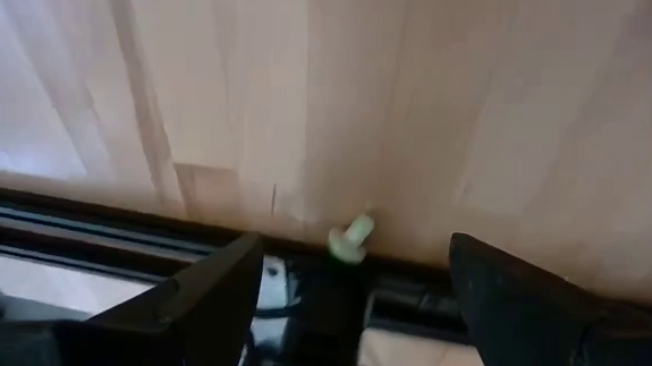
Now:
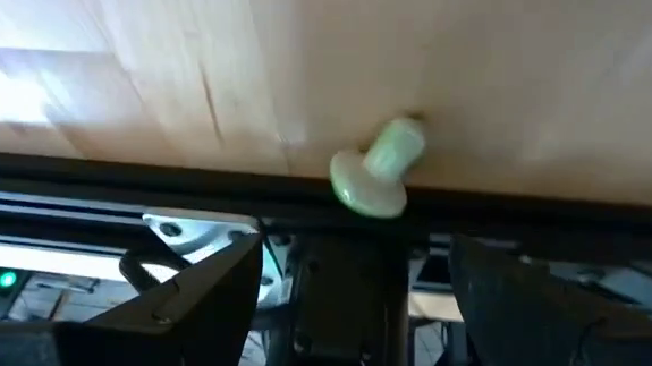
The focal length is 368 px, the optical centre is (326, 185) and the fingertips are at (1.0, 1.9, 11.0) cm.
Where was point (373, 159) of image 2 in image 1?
[349, 233]
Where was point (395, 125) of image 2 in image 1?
[361, 216]
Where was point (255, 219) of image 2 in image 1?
[283, 260]
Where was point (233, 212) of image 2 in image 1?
[271, 255]
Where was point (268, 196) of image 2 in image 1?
[293, 251]
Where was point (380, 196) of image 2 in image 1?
[351, 252]
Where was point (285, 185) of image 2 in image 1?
[302, 245]
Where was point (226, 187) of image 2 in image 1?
[270, 243]
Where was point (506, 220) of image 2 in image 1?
[417, 278]
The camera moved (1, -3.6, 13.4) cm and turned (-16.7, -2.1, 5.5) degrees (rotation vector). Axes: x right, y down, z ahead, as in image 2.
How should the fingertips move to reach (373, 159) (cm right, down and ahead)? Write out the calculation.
Same point in image 1: (349, 233)
Lens distortion: small
Corrected for the turn = (349, 233) rotated by (16.7, 2.1, -5.5) degrees = (362, 122)
Parallax in y = 122 - 159 = -37 px
Pixels from centre = 122 - 185 = -63 px
Depth = (focal length * move down - pixels from centre * move ahead) / parallax = (368 * (-3.6) - (-63) * 13.4) / (-37) = (-1324.8 - (-844.2)) / (-37) = -480.6 / (-37) = 13.0 cm
Right of the camera = (x - centre x) * depth / focal length = (373 - 326) * 13.0 / 368 = 1.7 cm
Down from the camera = (y - centre y) * depth / focal length = (159 - 185) * 13.0 / 368 = -0.9 cm
Offset = (right, down, depth) - fingertips = (1.7, -0.9, 13.0) - (1.0, 1.9, 11.0) = (0.7, -2.8, 2.0) cm
Between the fingers? no
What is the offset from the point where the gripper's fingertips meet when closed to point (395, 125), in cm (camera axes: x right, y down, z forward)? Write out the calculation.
Same point in image 1: (361, 216)
Lens distortion: small
Corrected for the turn = (361, 216) rotated by (16.7, 2.1, -5.5) degrees = (373, 103)
Parallax in x = 373 - 395 = -22 px
Pixels from centre = 373 - 326 = 47 px
Depth = (focal length * move right - pixels from centre * move ahead) / parallax = (368 * 1 - 47 * 13.4) / (-22) = (368 - 629.8) / (-22) = -261.8 / (-22) = 11.9 cm
Right of the camera = (x - centre x) * depth / focal length = (395 - 326) * 11.9 / 368 = 2.2 cm
Down from the camera = (y - centre y) * depth / focal length = (125 - 185) * 11.9 / 368 = -1.9 cm
Offset = (right, down, depth) - fingertips = (2.2, -1.9, 11.9) - (1.0, 1.9, 11.0) = (1.2, -3.8, 0.9) cm
Between the fingers? no
